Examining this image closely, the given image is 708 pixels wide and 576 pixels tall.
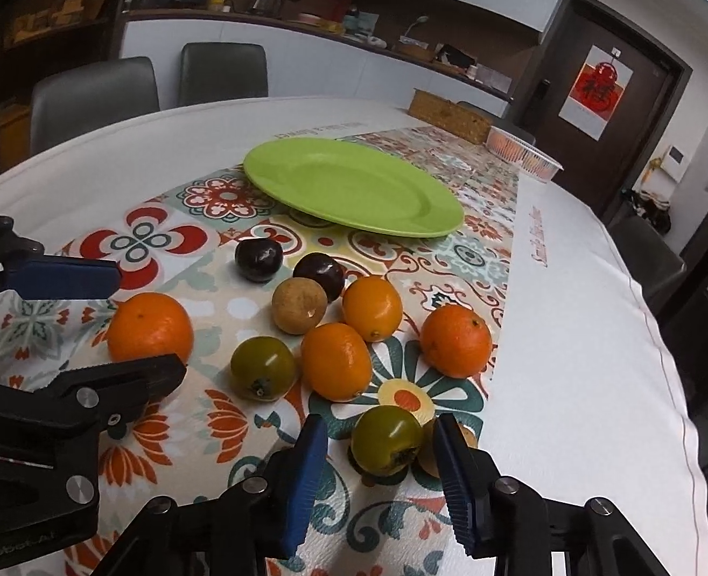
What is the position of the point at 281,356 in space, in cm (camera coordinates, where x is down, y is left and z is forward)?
(2.7, 2.9, 12.9)

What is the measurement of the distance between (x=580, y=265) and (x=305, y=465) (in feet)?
1.566

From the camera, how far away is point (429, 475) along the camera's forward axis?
126 mm

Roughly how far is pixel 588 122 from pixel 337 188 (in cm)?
236.1

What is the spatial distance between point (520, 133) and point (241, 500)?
1.422 meters

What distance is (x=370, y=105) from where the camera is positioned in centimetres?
89.6

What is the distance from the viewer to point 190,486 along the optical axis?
0.098 metres

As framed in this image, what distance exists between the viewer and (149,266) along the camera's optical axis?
7.03 inches

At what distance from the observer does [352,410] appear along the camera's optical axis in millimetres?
143

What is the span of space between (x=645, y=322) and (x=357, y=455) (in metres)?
0.500

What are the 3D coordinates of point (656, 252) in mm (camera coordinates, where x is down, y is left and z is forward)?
(-107, -644, 495)

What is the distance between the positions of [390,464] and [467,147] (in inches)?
33.99

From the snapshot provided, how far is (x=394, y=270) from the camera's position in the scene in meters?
0.240

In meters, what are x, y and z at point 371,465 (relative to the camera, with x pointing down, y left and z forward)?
(0.066, -0.006, 0.111)

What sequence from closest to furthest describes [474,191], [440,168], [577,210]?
1. [474,191]
2. [440,168]
3. [577,210]

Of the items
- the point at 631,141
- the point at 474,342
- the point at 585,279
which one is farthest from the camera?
the point at 631,141

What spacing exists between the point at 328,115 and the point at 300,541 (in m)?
0.700

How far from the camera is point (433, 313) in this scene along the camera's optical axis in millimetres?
175

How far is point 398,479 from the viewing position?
122 mm

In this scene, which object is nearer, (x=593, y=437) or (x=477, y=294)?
(x=593, y=437)

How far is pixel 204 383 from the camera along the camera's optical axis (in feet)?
0.437

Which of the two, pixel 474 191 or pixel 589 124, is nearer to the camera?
pixel 474 191

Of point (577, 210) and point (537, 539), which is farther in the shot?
point (577, 210)
